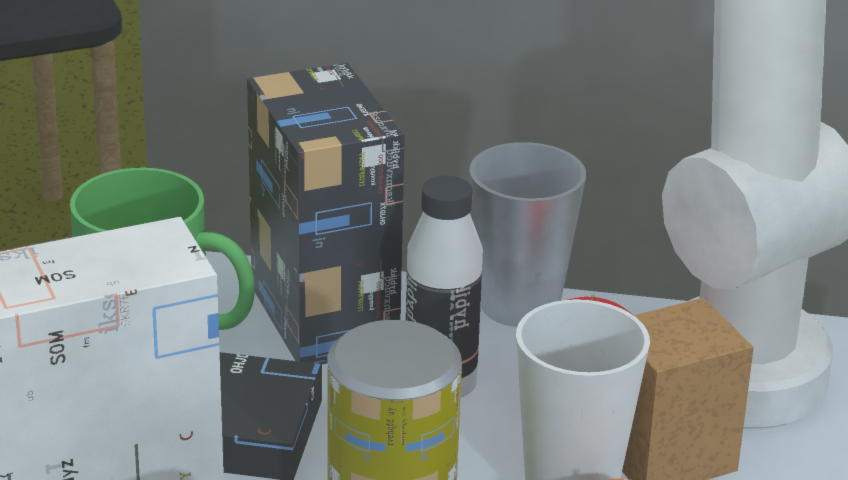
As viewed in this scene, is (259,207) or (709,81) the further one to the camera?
(709,81)

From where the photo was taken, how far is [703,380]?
121.6 cm

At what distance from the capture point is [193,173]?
166.5 centimetres

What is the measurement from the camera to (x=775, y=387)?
4.222 ft

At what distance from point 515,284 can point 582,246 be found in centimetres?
28.2

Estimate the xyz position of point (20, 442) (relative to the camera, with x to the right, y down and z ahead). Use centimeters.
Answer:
(-20.4, 10.2, 107.6)

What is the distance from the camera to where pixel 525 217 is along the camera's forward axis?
133.7cm

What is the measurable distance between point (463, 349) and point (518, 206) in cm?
9.8

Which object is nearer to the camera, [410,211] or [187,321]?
[187,321]

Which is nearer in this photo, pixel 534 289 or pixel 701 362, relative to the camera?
pixel 701 362

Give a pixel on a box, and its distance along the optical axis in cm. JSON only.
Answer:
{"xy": [689, 396], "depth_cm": 121.8}

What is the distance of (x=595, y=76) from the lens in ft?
5.141

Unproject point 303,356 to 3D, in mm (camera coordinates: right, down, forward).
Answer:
(-76, 73, 1342)

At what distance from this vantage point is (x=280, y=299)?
136.0 centimetres

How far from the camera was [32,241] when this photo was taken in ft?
9.757

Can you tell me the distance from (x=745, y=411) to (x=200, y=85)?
56.4 cm

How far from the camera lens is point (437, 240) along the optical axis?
126.7cm

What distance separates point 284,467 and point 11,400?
0.749ft
